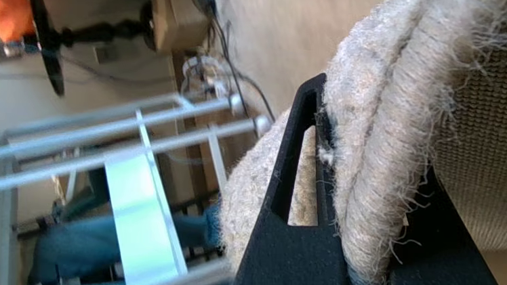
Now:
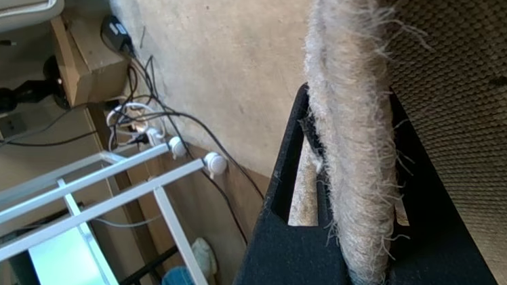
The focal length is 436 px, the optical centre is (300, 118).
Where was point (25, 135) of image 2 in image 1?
[117, 68]
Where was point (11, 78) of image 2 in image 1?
[113, 12]
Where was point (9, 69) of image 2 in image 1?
[113, 7]
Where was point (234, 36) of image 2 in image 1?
[295, 26]
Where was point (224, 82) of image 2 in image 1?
[282, 61]
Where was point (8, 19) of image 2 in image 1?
out of view
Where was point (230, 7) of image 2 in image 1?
[296, 1]
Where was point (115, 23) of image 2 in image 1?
out of view
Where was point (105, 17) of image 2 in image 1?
out of view
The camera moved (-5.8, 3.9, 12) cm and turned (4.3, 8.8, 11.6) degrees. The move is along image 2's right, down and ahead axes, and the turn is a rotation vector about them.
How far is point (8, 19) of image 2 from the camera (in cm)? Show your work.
In image 1: out of view, so can't triangulate
Depth ≈ 106.4 cm
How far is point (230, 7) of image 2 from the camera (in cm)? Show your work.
In image 1: (296, 1)
Lens distortion: small
Without the rotation = (296, 1) rotated by (-4.3, -8.8, -11.6) degrees = (209, 44)
Parallax in y = 44 - 7 = 37 px
Pixels from centre = 44 - 118 = -74 px
Depth = (focal length × move down - pixels from centre × move ahead) / parallax = (436 × 3.9 - (-74) × 12) / 37 = (1700.4 - (-888)) / 37 = 2588.4 / 37 = 70.0 cm
